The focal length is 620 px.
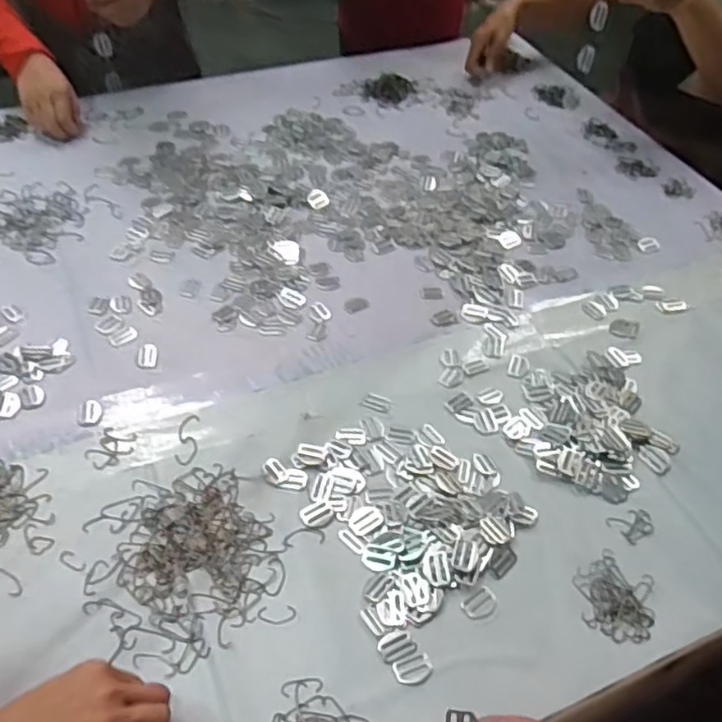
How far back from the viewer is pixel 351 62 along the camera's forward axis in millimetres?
1404

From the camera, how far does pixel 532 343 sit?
0.801 metres

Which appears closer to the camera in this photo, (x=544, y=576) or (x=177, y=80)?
(x=544, y=576)

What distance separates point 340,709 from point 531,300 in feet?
1.939

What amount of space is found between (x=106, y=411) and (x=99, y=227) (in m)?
0.371

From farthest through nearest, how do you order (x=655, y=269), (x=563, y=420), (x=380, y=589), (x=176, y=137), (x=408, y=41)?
(x=408, y=41)
(x=176, y=137)
(x=655, y=269)
(x=563, y=420)
(x=380, y=589)

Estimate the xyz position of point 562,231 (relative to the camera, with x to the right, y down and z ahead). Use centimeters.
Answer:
(30.6, -18.6, 98.8)

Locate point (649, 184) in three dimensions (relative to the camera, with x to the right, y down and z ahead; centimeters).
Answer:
(47.9, -28.0, 108.9)

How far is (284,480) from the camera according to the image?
64.1cm

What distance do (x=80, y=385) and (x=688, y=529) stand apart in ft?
2.263

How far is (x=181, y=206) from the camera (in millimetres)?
1016

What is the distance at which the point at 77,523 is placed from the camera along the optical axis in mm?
602

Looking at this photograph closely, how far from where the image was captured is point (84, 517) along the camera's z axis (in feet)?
1.987

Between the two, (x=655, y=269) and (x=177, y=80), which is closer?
(x=655, y=269)

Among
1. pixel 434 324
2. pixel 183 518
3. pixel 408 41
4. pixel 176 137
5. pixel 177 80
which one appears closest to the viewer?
pixel 183 518

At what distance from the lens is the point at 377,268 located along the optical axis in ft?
3.001

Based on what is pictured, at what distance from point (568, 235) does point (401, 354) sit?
0.374 meters

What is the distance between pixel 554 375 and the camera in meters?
0.754

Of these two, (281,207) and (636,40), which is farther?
(636,40)

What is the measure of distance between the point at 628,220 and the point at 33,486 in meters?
0.907

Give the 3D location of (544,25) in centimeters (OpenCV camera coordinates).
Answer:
(36.1, -63.1, 135.7)

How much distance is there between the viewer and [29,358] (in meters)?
0.772

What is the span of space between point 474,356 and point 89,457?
1.492ft
